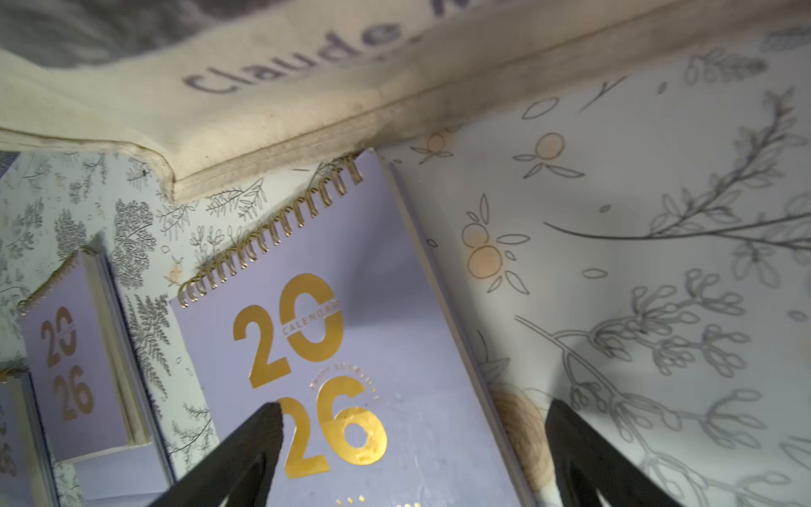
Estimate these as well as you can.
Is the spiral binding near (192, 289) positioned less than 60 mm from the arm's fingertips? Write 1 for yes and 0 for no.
0
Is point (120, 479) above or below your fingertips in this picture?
below
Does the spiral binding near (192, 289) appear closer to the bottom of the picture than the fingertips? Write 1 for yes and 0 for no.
0
